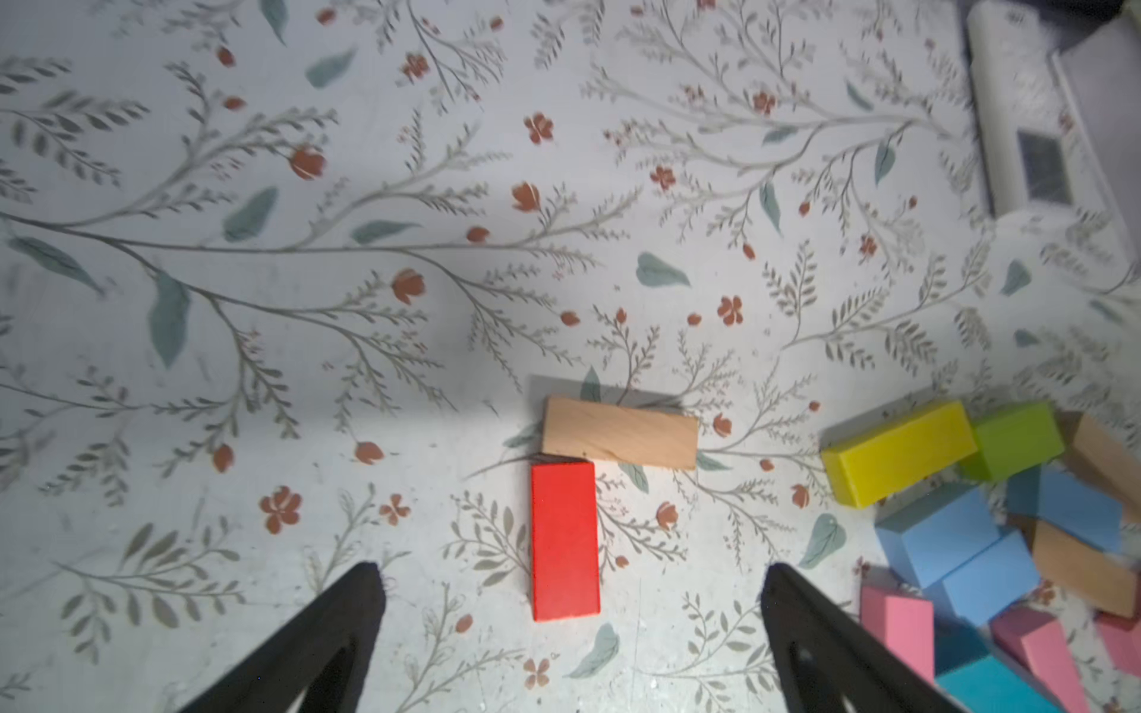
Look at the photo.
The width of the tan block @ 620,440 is 24 mm.
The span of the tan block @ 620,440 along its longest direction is 76 mm.
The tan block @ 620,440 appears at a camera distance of 187 mm.
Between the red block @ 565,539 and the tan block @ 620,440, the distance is 47 mm.
